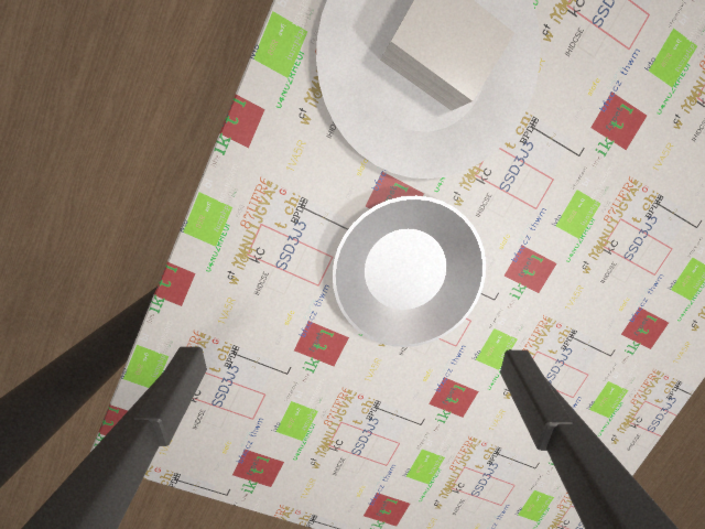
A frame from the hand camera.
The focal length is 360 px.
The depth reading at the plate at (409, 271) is 37.2 centimeters.
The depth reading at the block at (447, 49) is 28.2 centimeters.
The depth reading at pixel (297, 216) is 35.1 centimeters.
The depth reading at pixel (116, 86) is 96.4 centimeters.
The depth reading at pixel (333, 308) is 37.7 centimeters.
